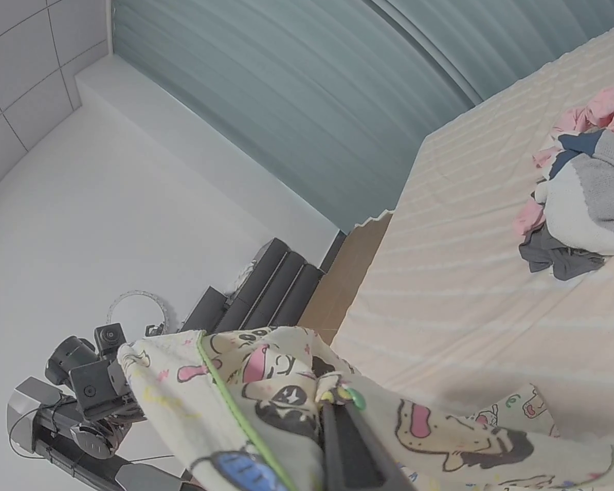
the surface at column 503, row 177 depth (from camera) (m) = 0.58
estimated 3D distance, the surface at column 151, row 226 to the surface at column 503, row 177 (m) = 2.39
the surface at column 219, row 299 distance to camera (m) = 1.94
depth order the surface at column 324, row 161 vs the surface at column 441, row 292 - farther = surface at column 324, row 161
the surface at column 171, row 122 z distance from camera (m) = 2.00
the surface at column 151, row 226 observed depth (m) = 2.10
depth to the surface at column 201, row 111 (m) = 2.05
